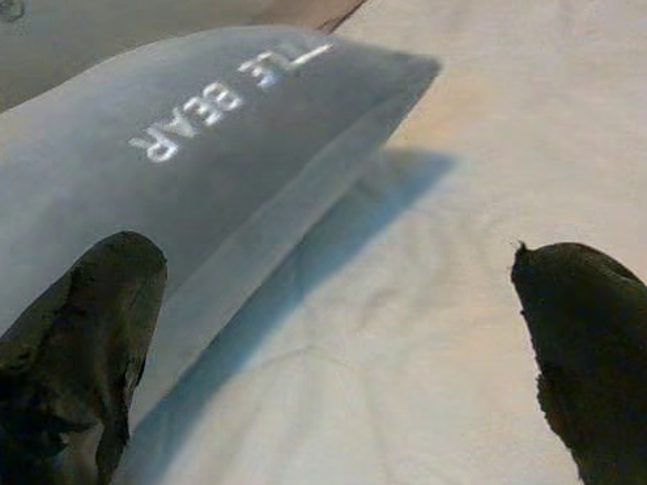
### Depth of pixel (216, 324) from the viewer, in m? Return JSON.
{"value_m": 0.277}

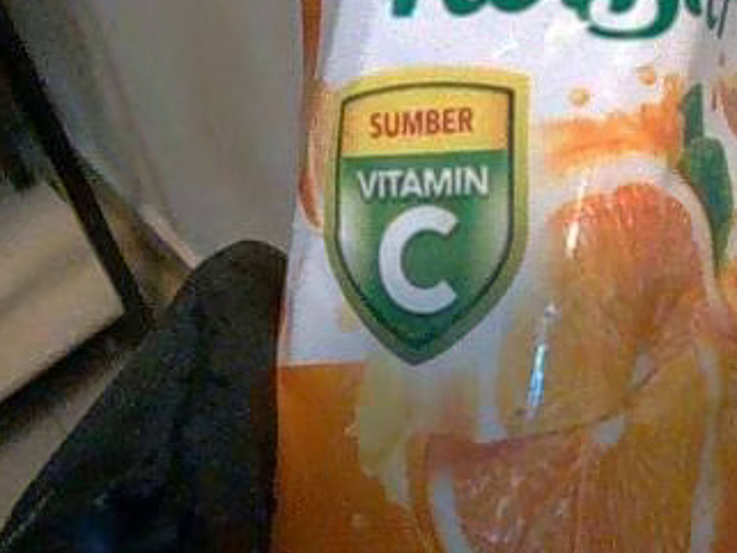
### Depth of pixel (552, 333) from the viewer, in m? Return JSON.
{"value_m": 0.069}

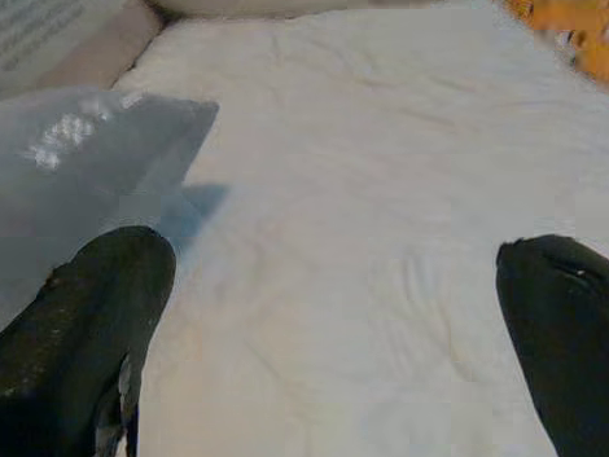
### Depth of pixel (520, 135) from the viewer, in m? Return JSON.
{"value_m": 0.607}

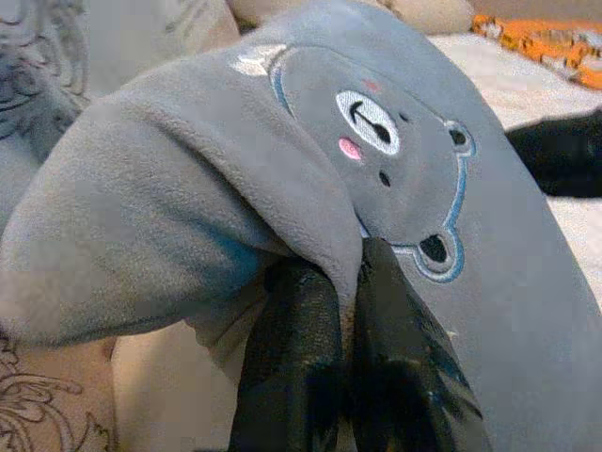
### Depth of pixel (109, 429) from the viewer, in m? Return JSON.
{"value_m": 0.201}

